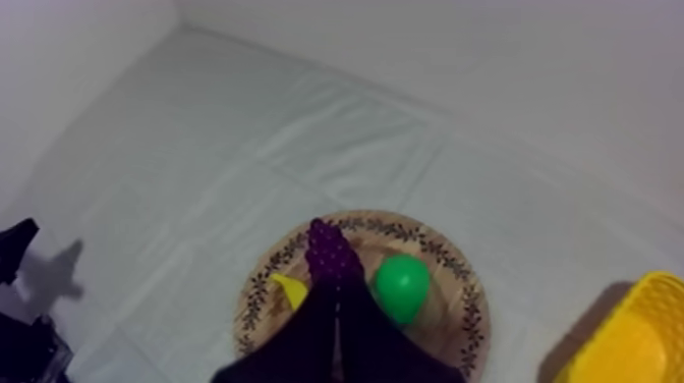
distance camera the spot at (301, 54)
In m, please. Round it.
0.69 metres

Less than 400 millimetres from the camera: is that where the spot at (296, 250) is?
no

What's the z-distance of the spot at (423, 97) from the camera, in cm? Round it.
61 centimetres

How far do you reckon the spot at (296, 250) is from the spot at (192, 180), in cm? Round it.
22 centimetres

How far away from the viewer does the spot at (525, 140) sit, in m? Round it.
0.55 metres

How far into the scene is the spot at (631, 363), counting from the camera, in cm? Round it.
38 centimetres

